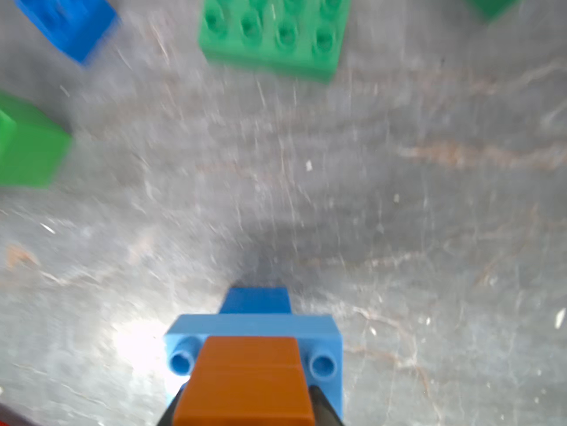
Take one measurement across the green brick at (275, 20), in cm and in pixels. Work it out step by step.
Actual size: about 6.2 cm
Endpoints: (203, 8), (343, 33)
Size in pixels = sqrt((343 - 203)^2 + (33 - 8)^2) = 142 px
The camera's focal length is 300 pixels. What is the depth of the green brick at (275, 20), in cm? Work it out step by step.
Depth = focal length * actual size / size in pixels = 300 * 6.2 / 142 = 13.1 cm
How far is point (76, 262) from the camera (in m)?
0.170
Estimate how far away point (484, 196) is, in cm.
14.6
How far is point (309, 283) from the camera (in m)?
0.159
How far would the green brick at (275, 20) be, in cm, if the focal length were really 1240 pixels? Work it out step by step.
Depth = focal length * actual size / size in pixels = 1240 * 6.2 / 142 = 54.1 cm
